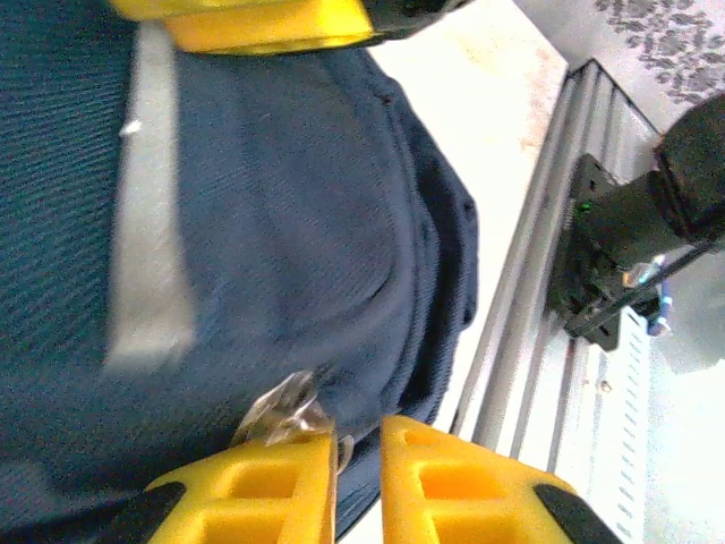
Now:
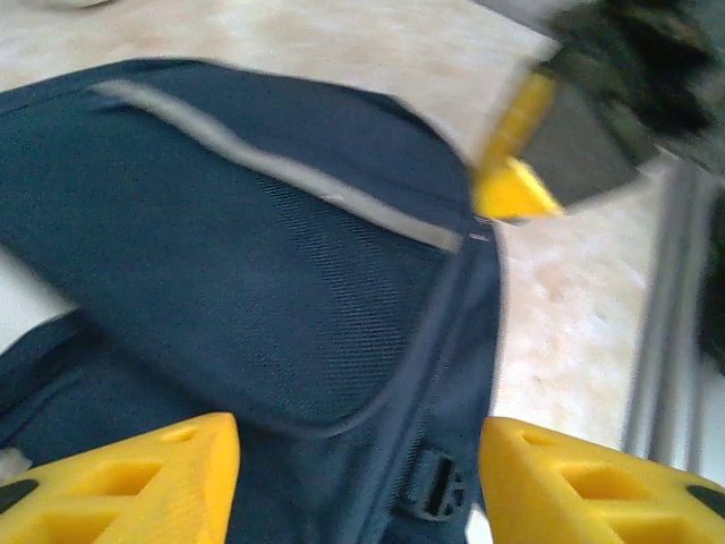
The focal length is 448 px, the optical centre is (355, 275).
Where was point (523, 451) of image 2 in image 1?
on the gripper
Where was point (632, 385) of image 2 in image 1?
[483, 331]
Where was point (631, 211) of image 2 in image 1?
[511, 151]
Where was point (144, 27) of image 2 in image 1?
out of view
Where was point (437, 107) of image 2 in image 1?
out of view
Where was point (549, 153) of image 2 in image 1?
out of view
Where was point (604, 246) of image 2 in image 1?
[481, 179]
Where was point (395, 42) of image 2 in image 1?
out of view
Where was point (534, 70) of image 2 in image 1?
out of view
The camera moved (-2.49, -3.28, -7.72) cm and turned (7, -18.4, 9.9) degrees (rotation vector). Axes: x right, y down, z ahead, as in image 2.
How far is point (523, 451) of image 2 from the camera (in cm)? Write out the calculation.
Match in image 1: it moves with the camera, so can't triangulate
Estimated depth ≈ 7.4 cm
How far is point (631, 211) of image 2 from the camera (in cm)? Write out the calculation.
Match in image 1: (511, 151)
Lens distortion: small
Corrected for the turn = (511, 151) rotated by (-7, 18.4, -9.9) degrees = (666, 150)
Shift in y = 150 − 211 = -61 px
Pixels from centre = 150 − 275 = -125 px
Depth = (focal length × move down − pixels from centre × move ahead) / shift = (448 × (-3.28) − (-125) × (-7.72)) / (-61) = (-1469.44 − 965) / (-61) = -2434.44 / (-61) = 39.9 cm
